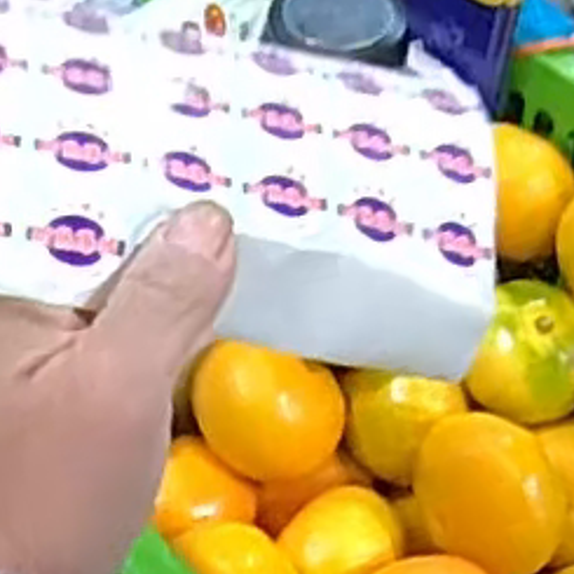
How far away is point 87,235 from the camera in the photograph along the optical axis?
0.959 feet

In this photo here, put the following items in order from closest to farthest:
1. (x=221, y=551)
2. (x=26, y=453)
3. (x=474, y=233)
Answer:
(x=26, y=453) < (x=474, y=233) < (x=221, y=551)

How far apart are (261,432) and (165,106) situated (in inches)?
10.71

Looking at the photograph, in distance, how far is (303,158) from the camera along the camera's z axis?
328 mm

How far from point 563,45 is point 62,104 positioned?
37.5cm

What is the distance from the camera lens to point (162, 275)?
0.283 metres

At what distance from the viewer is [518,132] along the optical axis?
24.35 inches

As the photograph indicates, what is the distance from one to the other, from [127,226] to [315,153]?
58 millimetres

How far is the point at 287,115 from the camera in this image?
0.334m

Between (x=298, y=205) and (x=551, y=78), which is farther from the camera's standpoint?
(x=551, y=78)

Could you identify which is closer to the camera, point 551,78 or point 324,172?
point 324,172

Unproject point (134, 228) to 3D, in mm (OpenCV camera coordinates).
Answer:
(-34, -13, 297)

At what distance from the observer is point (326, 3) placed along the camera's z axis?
1.984ft

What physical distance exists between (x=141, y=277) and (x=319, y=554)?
30.2cm

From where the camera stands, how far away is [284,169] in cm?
32.5

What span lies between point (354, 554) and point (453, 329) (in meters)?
0.244

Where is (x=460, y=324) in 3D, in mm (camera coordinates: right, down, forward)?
(44, 10, 336)

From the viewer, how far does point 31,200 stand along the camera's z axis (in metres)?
0.292

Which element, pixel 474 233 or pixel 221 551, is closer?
pixel 474 233

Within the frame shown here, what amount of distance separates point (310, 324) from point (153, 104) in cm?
6.6

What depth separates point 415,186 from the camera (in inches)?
13.38

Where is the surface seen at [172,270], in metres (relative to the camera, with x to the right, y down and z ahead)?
(-0.025, -0.004, 0.284)

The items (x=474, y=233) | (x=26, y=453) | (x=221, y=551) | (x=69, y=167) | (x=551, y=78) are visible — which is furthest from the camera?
(x=551, y=78)
